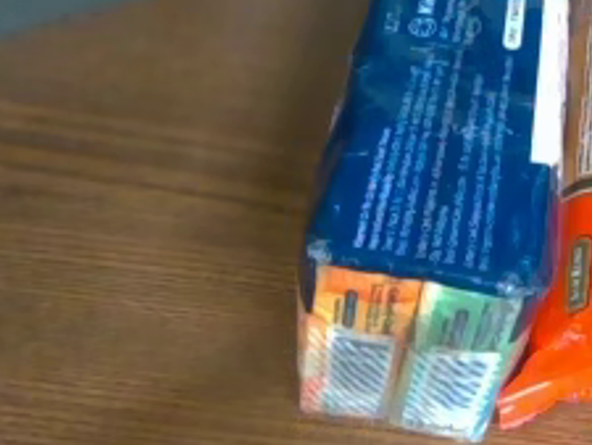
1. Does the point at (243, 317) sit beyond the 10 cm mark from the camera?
yes
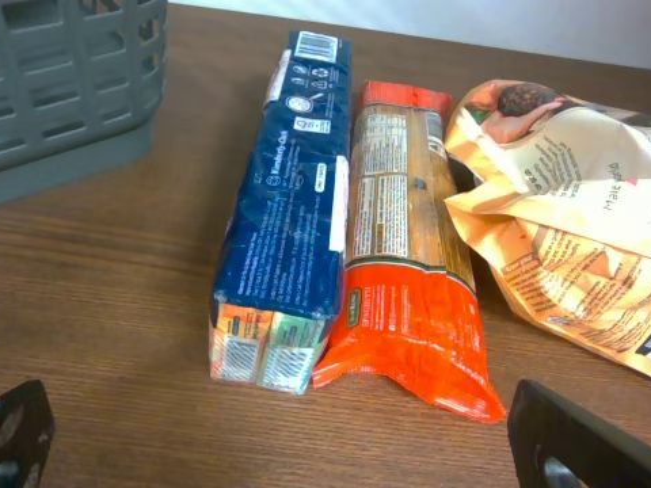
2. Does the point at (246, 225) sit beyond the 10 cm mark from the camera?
yes
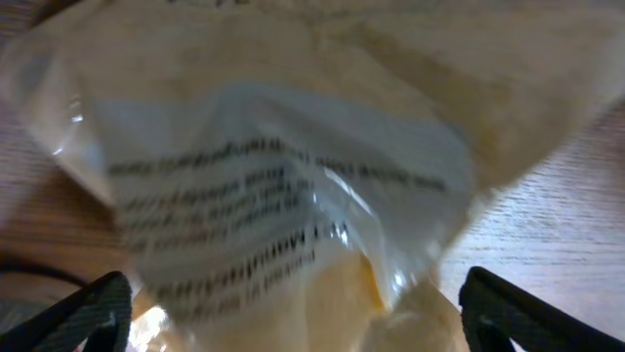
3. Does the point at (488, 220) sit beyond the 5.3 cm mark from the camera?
yes
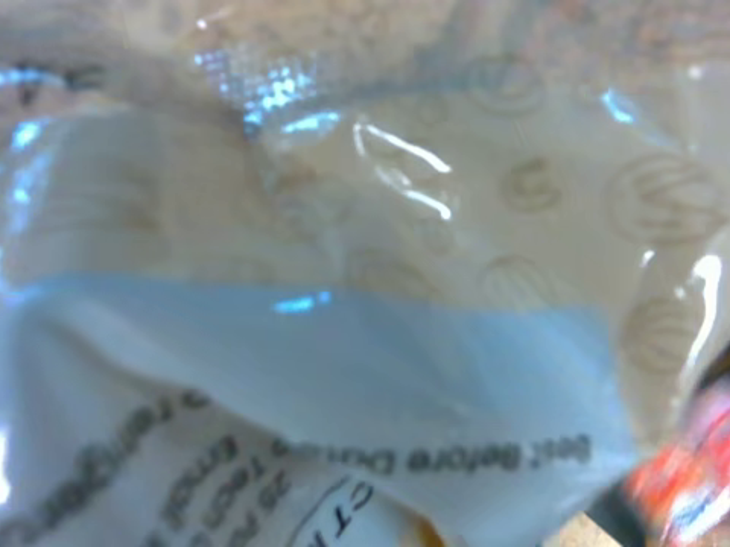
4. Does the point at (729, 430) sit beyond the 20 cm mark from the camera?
yes
